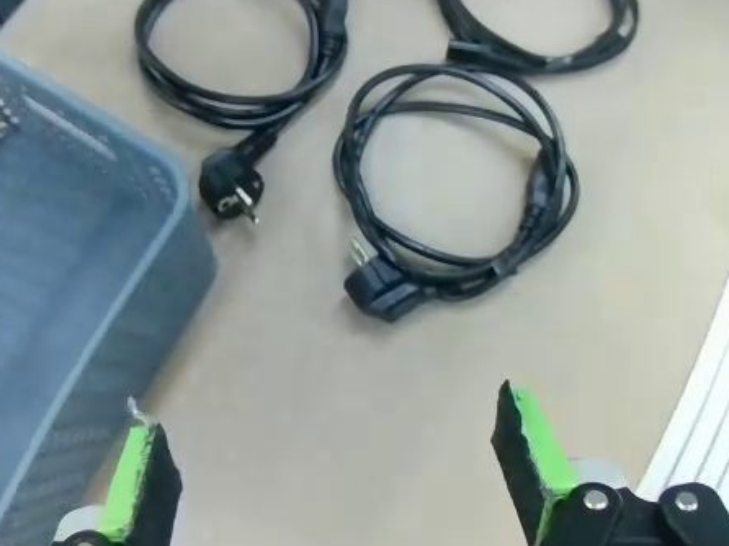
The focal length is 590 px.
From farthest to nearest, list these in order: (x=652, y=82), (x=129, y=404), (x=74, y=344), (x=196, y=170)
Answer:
(x=652, y=82), (x=196, y=170), (x=74, y=344), (x=129, y=404)

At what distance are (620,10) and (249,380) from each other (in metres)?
0.40

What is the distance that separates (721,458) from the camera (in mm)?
497

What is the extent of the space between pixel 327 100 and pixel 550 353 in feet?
0.74

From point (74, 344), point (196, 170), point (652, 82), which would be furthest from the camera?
point (652, 82)

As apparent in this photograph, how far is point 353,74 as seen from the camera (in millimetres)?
405

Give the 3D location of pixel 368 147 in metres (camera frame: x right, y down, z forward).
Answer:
(0.003, -0.084, 0.393)

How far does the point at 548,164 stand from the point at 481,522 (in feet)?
0.76

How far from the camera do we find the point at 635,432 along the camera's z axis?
0.36 m

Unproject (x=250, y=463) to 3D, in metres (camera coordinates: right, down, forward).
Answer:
(-0.069, 0.116, 0.345)

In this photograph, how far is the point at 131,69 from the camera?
400 mm

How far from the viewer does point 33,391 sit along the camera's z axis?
34.4cm

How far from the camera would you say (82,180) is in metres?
0.38

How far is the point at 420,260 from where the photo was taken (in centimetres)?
37.6

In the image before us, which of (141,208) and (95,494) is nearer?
(95,494)

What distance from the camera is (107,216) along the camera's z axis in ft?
1.21

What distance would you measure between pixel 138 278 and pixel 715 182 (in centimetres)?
40.8

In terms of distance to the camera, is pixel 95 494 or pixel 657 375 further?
pixel 657 375

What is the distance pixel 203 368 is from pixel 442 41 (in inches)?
11.21

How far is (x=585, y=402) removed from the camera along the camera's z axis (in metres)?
0.36

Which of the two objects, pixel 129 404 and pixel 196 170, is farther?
pixel 196 170

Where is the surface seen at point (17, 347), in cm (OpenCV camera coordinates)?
(-23.2, 5.0, 34.9)

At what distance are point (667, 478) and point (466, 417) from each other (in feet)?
0.93
